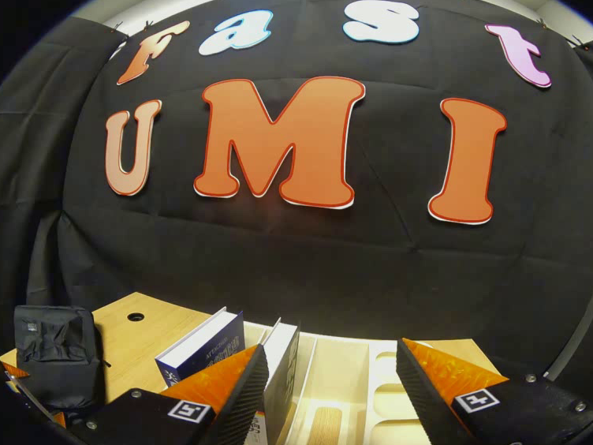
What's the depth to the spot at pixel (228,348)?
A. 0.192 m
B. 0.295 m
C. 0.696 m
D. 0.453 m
B
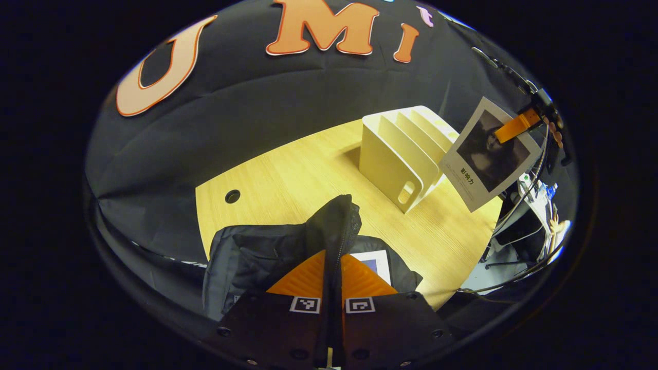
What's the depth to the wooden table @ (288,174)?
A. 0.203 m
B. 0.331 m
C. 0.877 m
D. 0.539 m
D
